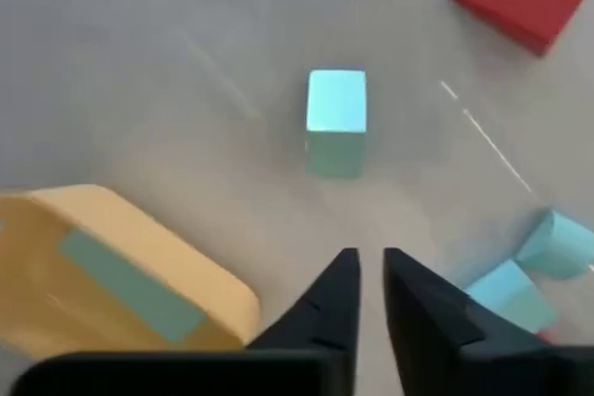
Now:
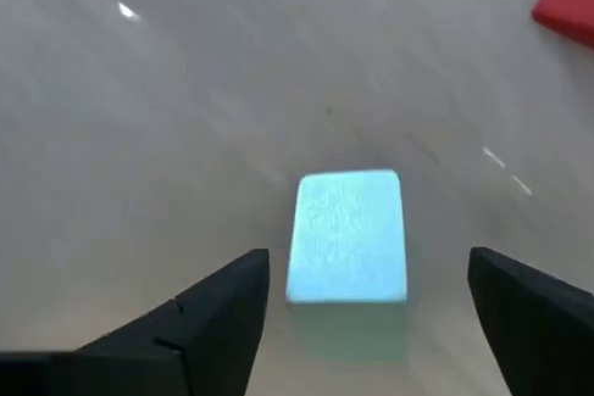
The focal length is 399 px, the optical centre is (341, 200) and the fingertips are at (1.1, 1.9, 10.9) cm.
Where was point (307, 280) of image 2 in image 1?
[316, 121]
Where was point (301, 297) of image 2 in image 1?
[313, 129]
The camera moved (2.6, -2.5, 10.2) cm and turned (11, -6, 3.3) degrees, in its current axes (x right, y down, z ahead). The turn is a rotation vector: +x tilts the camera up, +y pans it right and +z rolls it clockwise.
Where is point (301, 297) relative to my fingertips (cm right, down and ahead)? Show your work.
Match in image 1: (313, 129)
Lens distortion: small
Without the rotation = (313, 129) rotated by (-11, 6, -3.3) degrees = (353, 207)
Parallax in y = 207 - 297 = -90 px
Pixels from centre = 207 - 200 = 7 px
Depth = (focal length * move down - pixels from centre * move ahead) / parallax = (399 * (-2.5) - 7 * 10.2) / (-90) = (-997.5 - 71.4) / (-90) = -1068.9 / (-90) = 11.9 cm
Right of the camera = (x - centre x) * depth / focal length = (301 - 341) * 11.9 / 399 = -1.2 cm
Down from the camera = (y - centre y) * depth / focal length = (297 - 200) * 11.9 / 399 = 2.9 cm
From the fingertips = (right, down, depth) - fingertips = (-1.2, 2.9, 11.9) - (1.1, 1.9, 10.9) = (-2.3, 1.0, 1.0) cm
If I closed now, would that point be between the fingertips? maybe
